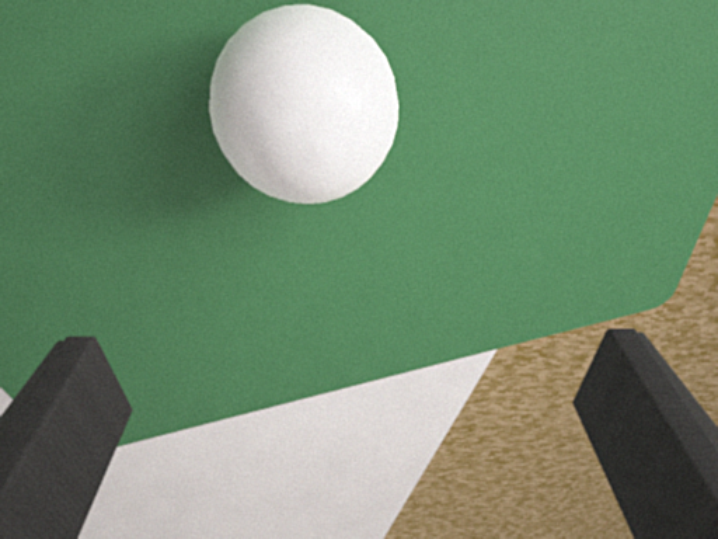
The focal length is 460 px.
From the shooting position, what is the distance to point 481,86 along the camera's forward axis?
211mm

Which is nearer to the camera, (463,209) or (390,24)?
(390,24)

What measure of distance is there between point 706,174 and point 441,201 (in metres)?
0.169

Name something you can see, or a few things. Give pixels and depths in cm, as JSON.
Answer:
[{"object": "ball", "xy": [303, 104], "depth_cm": 13.5}]

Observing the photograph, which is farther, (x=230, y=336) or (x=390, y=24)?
(x=230, y=336)

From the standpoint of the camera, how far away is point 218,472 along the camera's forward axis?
0.351 metres

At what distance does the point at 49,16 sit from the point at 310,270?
0.499 ft

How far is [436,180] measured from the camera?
0.236 meters

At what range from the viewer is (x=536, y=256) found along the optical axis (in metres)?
0.286

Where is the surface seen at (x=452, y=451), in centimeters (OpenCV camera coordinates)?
(38.2, 74.3, 187.7)

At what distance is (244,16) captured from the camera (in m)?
0.174

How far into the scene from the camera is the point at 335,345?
29.4 cm

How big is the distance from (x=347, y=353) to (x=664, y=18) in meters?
0.243

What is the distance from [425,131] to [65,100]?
151mm

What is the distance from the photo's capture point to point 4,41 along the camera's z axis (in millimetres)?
162

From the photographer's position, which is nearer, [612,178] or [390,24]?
[390,24]

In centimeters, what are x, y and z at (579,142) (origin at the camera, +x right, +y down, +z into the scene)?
(11.6, -6.7, 24.2)

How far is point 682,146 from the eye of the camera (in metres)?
0.259
